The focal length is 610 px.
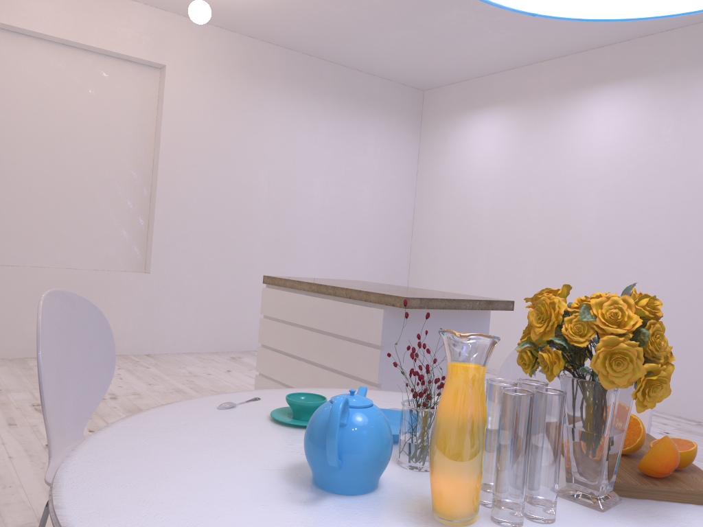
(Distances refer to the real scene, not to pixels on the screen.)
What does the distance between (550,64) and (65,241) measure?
4503 millimetres

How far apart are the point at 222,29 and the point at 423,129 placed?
251 cm

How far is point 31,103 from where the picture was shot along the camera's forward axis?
4.72 metres

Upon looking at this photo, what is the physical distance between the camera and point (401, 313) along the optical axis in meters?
2.52

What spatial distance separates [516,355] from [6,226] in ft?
14.3

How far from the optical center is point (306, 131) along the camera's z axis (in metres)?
6.04

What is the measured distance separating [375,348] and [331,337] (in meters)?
0.30

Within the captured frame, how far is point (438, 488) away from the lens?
0.81 m

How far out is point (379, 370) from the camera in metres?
2.47

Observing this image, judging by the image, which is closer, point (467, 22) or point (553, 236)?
point (467, 22)

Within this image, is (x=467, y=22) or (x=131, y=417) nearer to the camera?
(x=131, y=417)

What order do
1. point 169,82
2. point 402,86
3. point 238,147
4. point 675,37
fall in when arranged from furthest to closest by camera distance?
point 402,86
point 238,147
point 169,82
point 675,37

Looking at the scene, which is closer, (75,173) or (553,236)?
(75,173)

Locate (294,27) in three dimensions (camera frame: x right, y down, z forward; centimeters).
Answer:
(-49, -206, 529)

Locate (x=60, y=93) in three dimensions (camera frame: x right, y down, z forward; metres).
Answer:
(-2.31, -1.35, 4.83)

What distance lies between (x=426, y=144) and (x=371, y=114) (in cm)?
76

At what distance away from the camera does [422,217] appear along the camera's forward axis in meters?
6.83

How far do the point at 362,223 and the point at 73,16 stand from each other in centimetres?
326

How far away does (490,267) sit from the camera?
6.01m

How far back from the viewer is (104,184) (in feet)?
16.6

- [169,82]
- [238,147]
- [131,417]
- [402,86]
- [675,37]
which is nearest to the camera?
[131,417]

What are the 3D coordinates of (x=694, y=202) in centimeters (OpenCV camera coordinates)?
(253, -45, 449)

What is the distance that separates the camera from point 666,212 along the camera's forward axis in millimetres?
4654
